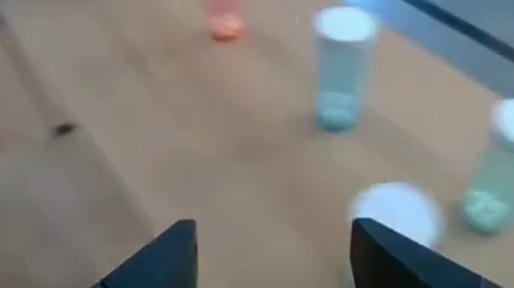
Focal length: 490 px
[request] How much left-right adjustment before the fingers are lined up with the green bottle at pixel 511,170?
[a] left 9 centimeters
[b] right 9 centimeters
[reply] [b] right 9 centimeters
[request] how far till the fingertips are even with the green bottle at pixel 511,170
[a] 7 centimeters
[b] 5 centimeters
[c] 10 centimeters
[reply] [a] 7 centimeters
